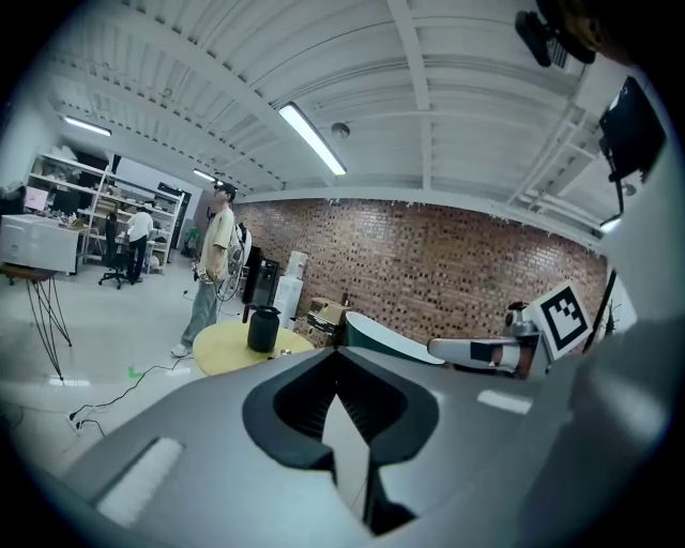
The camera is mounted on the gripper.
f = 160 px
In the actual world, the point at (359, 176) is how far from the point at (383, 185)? approx 1.7 feet
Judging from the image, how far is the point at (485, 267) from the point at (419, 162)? Around 5.5 feet.
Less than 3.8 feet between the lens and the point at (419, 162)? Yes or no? no
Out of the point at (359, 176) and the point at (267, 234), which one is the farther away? The point at (267, 234).
